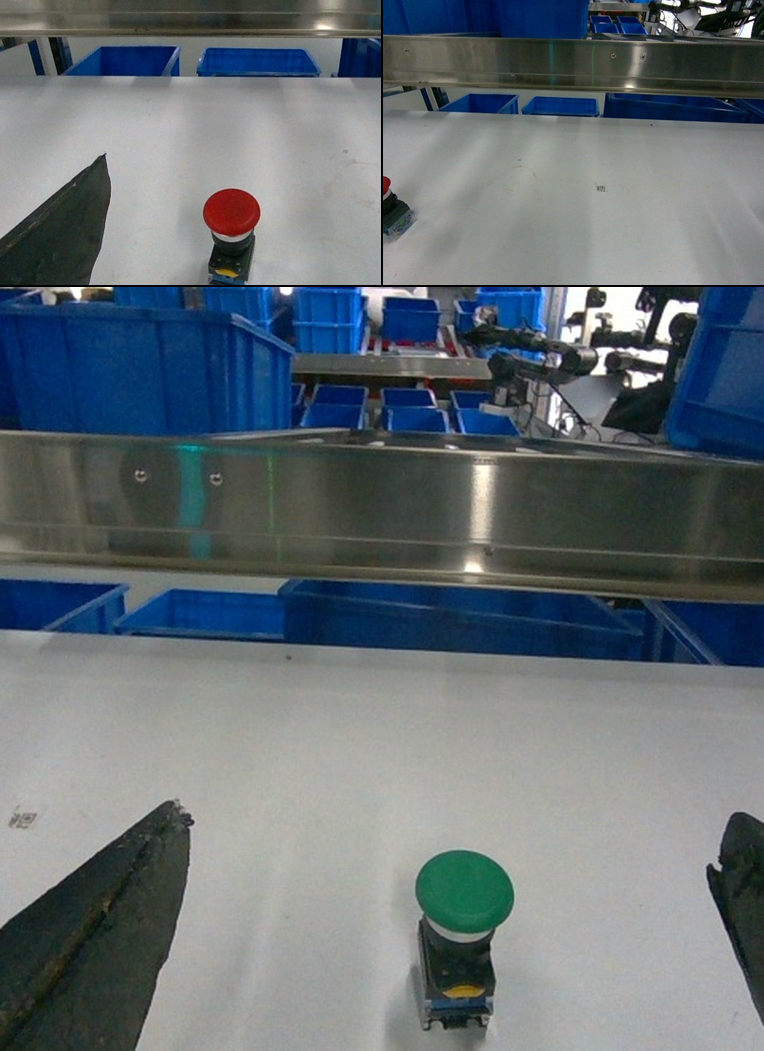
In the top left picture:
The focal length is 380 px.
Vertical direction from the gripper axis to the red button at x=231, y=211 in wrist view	down
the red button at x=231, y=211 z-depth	0.26 m
